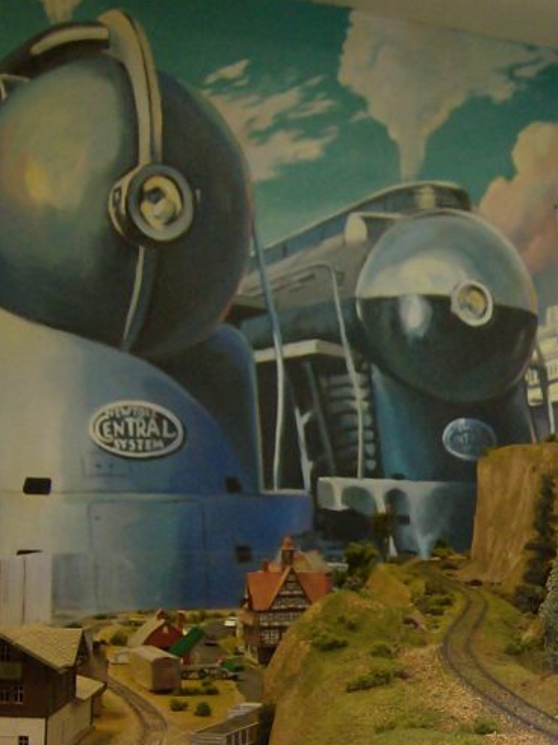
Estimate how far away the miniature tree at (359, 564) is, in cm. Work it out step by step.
Endpoints: (358, 543), (358, 590)
True size ≈ 4.4 cm
Apparent size = 590 − 543 = 47 px
Focal length ≈ 1600 px
Depth = focal length × true size ÷ apparent size = 1600 × 4.4 ÷ 47 = 149.8 cm
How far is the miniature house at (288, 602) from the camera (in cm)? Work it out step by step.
Endpoints: (323, 559), (245, 647)
True size ≈ 12.1 cm
Apparent size = √((323 − 245)² + (647 − 559)²) = 118 px
Depth = focal length × true size ÷ apparent size = 1600 × 12.1 ÷ 118 = 164.1 cm
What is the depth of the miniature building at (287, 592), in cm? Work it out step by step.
Endpoints: (324, 561), (245, 650)
True size ≈ 12.2 cm
Apparent size = √((324 − 245)² + (650 − 561)²) = 119 px
Depth = focal length × true size ÷ apparent size = 1600 × 12.2 ÷ 119 = 164.0 cm
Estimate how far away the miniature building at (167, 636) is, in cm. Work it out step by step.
Endpoints: (138, 626), (202, 643)
True size ≈ 6.9 cm
Apparent size = √((202 − 138)² + (643 − 626)²) = 66 px
Depth = focal length × true size ÷ apparent size = 1600 × 6.9 ÷ 66 = 167.3 cm
